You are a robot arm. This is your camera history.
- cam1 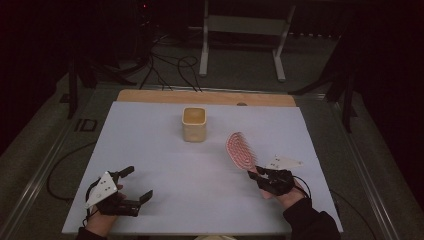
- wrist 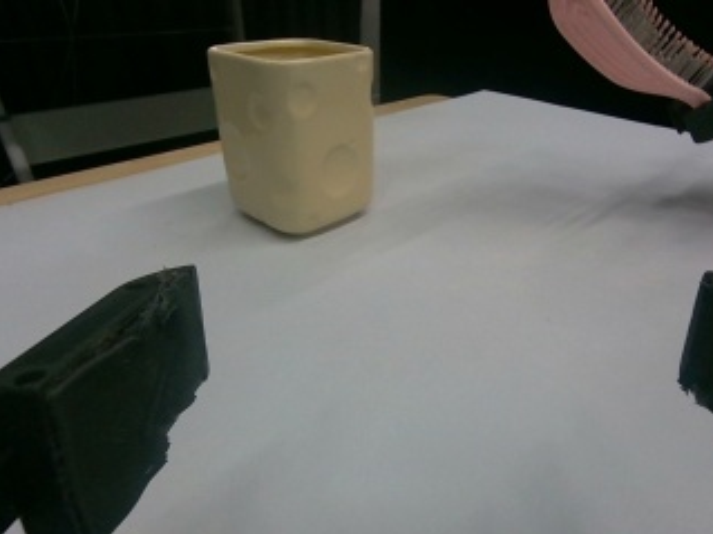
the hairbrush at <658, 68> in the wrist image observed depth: 29 centimetres
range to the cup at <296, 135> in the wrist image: 28 centimetres
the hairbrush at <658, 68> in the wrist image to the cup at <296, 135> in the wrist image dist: 23 centimetres
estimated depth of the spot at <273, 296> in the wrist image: 27 centimetres
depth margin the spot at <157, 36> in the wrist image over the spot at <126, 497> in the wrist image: 151 centimetres
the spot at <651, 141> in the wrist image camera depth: 51 centimetres
